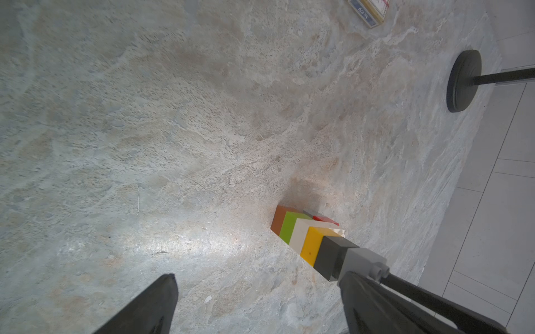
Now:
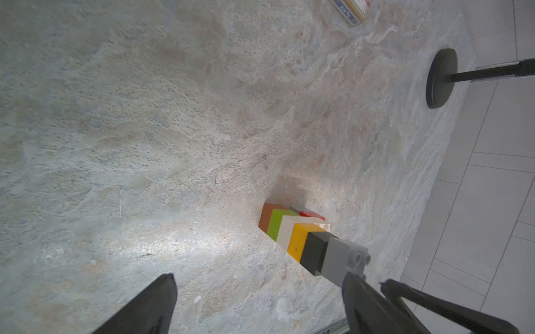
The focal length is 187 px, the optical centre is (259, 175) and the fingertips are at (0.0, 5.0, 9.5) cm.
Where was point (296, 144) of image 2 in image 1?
[310, 146]
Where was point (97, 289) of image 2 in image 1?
[114, 284]
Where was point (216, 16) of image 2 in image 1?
[234, 20]
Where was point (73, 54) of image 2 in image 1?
[100, 57]
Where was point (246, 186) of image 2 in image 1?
[259, 188]
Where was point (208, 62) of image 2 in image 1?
[225, 64]
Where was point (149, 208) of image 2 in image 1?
[164, 206]
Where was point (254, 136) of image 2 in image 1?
[268, 138]
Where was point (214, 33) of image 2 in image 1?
[232, 36]
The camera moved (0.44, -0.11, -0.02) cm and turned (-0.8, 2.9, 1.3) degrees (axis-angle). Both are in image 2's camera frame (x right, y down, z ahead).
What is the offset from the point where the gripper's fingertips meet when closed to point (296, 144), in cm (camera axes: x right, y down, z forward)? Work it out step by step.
Same point in image 1: (310, 146)
Lens distortion: small
Corrected for the turn = (310, 146) rotated by (0.8, -2.9, -1.3) degrees = (299, 143)
Disparity in x = 299 - 296 = 3 px, too small to triangulate
Depth ~ 24.0 cm
Right of the camera ~ 4.7 cm
Down from the camera ~ -3.7 cm
Offset = (right, down, depth) - fingertips = (4.7, -3.7, 24.0) - (0.0, 5.0, 9.5) = (4.7, -8.7, 14.5) cm
Would the fingertips close on that exact spot? no
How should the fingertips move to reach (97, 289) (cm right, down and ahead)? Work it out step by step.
Same point in image 1: (114, 284)
Lens distortion: small
Corrected for the turn = (114, 284) rotated by (0.8, -2.9, -1.3) degrees = (102, 288)
Disparity in x = 102 - 97 = 5 px, too small to triangulate
Depth ~ 15.9 cm
Right of the camera ~ -13.8 cm
Down from the camera ~ 9.1 cm
Offset = (right, down, depth) - fingertips = (-13.8, 9.1, 15.9) - (0.0, 5.0, 9.5) = (-13.8, 4.1, 6.4) cm
Would the fingertips close on that exact spot? no
